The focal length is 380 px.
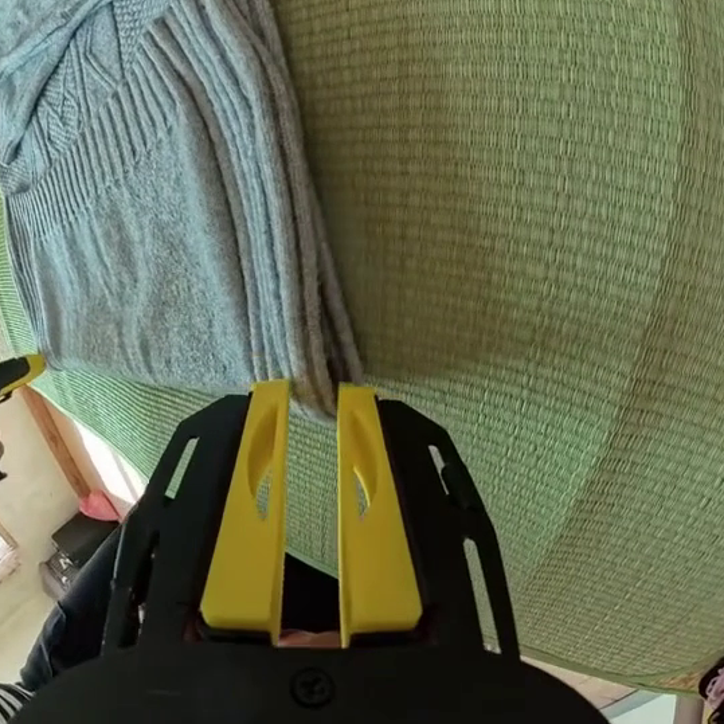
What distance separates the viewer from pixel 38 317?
404 mm

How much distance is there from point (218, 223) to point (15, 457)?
12.672 ft

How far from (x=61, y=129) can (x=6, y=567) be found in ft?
14.226

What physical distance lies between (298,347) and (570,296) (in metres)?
0.144

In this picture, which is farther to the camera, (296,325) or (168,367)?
(168,367)

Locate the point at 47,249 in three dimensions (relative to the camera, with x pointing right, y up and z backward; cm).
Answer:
(-36.5, 14.4, -34.1)

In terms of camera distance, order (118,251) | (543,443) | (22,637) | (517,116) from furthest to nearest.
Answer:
1. (22,637)
2. (118,251)
3. (543,443)
4. (517,116)

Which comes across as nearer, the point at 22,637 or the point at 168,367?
the point at 168,367

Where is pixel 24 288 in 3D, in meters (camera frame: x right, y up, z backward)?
(-0.467, 0.117, -0.394)

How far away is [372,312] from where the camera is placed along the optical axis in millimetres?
219

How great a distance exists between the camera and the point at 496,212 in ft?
0.545

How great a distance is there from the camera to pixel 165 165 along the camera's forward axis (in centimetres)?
21.9

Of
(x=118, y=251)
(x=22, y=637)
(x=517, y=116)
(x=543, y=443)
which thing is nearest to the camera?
(x=517, y=116)

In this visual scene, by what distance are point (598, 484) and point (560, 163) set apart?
6.56 inches

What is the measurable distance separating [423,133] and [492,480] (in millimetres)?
199

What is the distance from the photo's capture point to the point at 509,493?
223 millimetres

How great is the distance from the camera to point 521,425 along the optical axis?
0.203 metres

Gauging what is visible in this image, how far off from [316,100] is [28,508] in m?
4.225

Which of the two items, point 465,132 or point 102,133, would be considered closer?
point 465,132

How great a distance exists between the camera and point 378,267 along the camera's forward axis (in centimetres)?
20.6

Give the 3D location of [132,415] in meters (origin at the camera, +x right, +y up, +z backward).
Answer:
(-0.284, -0.063, -0.410)

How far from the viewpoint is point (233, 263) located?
0.225 meters

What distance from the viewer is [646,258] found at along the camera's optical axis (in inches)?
5.43
